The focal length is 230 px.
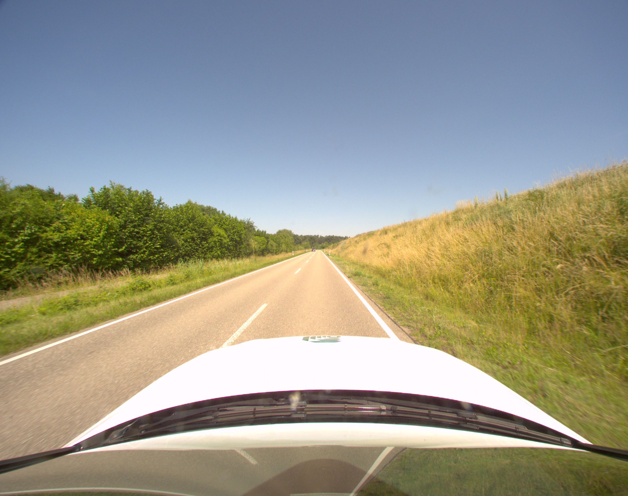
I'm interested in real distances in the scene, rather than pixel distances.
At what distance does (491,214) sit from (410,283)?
5.96 m

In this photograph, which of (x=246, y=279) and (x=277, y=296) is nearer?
(x=277, y=296)

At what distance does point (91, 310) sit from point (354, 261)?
19997 mm

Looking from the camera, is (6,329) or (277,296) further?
(277,296)

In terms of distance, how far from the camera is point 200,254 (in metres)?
24.9

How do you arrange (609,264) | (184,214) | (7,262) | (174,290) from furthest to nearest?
(184,214) → (7,262) → (174,290) → (609,264)

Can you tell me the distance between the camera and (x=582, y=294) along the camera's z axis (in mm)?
4514

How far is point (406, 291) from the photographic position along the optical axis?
8.63 m

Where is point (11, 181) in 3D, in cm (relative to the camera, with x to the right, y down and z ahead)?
(-1322, -276, 1013)

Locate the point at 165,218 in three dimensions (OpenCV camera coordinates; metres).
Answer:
(-12.22, -2.20, 18.83)

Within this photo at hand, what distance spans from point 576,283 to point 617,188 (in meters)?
4.93

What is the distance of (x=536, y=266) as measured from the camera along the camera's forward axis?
600 cm

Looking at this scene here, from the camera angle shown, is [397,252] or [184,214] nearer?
[397,252]

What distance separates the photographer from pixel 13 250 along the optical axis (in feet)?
32.6

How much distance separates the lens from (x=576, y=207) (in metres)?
7.15

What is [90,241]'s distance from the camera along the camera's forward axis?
12.9 metres

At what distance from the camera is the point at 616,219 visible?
504 centimetres

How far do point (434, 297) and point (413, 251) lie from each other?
233 inches

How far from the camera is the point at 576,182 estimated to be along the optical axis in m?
9.69

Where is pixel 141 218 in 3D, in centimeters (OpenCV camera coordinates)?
(-1245, -199, 1651)

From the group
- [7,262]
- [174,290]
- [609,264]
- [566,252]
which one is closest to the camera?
[609,264]

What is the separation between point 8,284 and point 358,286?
47.3 ft

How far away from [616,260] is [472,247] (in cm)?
528
